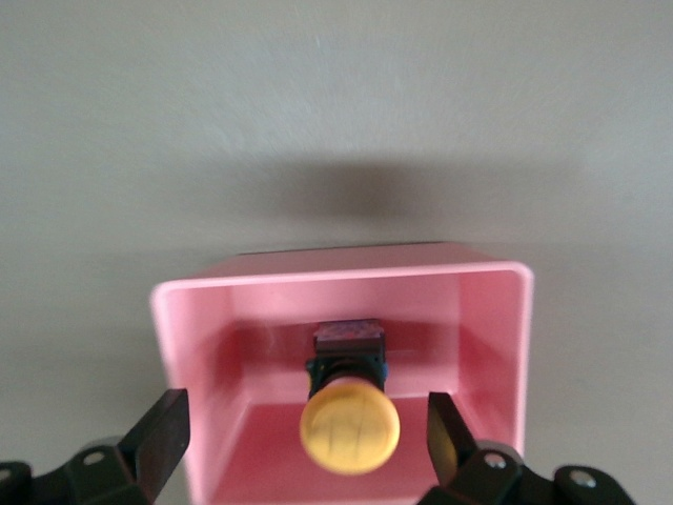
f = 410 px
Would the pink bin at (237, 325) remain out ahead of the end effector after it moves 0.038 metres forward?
Yes.
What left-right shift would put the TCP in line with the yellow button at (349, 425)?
1.5 centimetres right.
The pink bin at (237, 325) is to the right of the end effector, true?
No.
